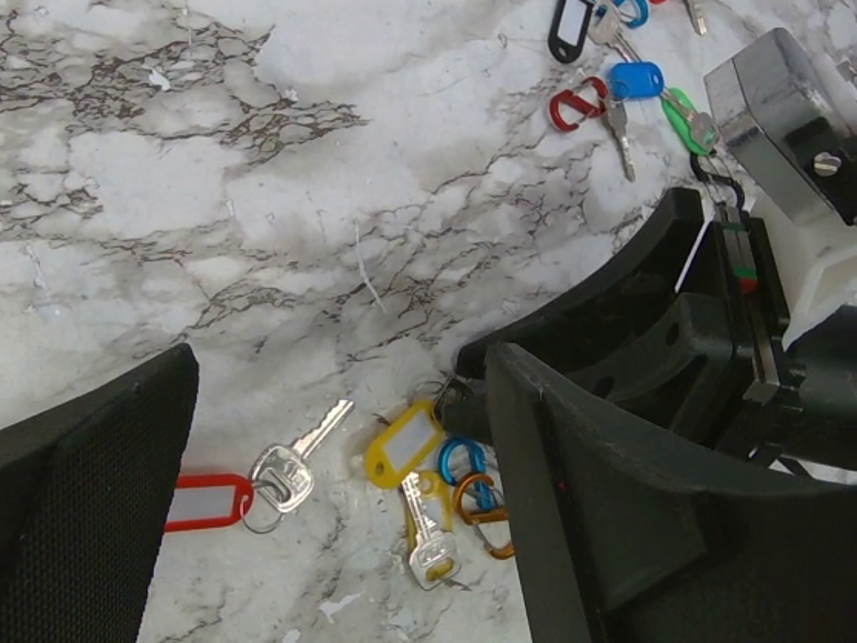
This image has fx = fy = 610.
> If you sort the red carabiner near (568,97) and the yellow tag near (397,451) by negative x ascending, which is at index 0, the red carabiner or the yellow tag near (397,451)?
The red carabiner
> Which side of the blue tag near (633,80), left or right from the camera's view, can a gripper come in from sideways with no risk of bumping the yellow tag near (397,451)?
Right
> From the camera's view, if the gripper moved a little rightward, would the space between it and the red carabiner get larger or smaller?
Smaller
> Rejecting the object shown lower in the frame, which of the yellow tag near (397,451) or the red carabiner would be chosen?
The red carabiner
